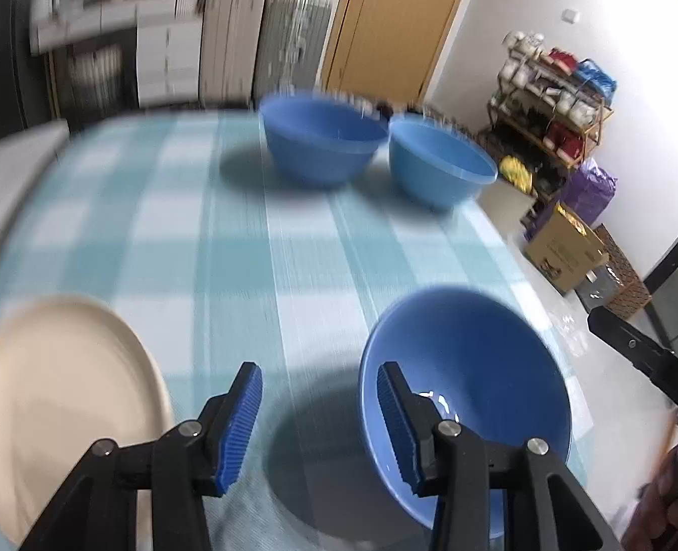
Give me the depth of pixel 421,159. I need it in centimeters. Approx. 34.3 cm
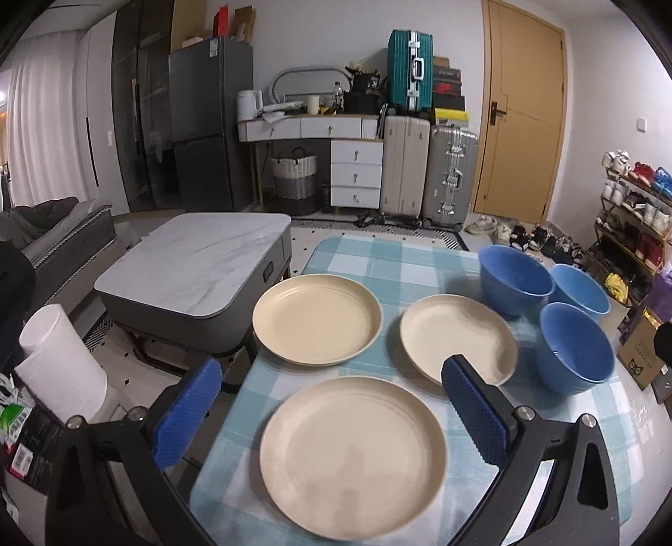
Give me the depth of pixel 448,402. I need it in centimeters. Approx. 29.1 cm
